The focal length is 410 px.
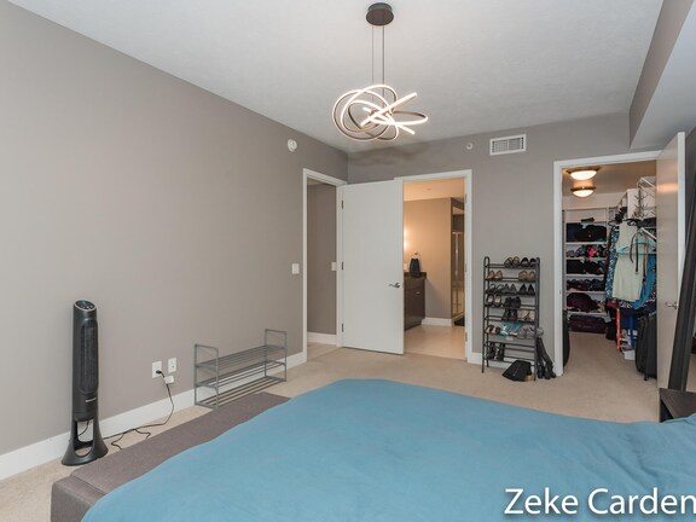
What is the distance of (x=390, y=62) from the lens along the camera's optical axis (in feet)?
10.4

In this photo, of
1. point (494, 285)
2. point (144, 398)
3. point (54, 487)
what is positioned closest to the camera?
point (54, 487)

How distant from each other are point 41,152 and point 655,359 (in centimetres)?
551

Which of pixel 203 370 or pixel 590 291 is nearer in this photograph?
pixel 203 370

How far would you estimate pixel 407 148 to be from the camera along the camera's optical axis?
5.39m

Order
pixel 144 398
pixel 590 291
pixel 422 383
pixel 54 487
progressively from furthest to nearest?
pixel 590 291 > pixel 422 383 > pixel 144 398 > pixel 54 487

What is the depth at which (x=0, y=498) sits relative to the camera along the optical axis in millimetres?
2171

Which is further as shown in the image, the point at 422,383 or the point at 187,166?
the point at 422,383

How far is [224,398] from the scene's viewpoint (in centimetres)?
362

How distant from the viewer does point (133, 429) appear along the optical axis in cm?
303

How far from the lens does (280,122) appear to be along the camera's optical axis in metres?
4.49

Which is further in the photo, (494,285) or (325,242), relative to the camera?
(325,242)

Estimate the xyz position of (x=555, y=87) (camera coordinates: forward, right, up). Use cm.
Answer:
(360, 180, 151)

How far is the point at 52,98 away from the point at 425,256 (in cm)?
642

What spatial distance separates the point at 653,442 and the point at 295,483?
3.61 feet

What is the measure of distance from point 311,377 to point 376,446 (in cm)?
302

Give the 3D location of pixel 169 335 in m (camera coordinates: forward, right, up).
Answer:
(3.34, -1.44, -0.60)

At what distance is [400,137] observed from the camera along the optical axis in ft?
16.5

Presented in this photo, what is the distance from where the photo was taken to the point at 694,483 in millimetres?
1025

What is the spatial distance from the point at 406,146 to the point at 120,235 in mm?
3662

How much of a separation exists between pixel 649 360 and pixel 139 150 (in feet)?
16.7

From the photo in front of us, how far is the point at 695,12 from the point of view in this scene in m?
1.89

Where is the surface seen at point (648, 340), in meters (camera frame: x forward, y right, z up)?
(4.25, 3.08, -0.81)
